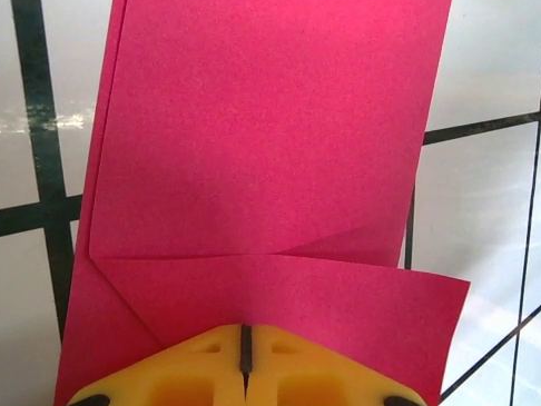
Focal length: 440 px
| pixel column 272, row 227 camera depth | 9.6cm |
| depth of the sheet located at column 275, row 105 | 9.1cm |
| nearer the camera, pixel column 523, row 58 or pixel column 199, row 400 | pixel column 199, row 400 |
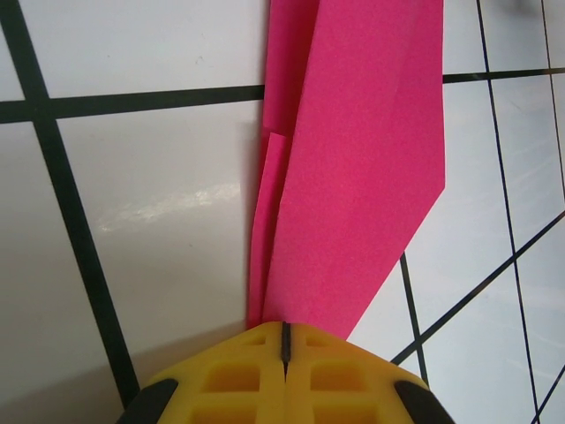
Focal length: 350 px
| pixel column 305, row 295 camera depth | 9.9cm |
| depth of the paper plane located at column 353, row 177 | 11.2cm |
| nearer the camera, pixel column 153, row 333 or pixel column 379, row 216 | pixel column 153, row 333 |
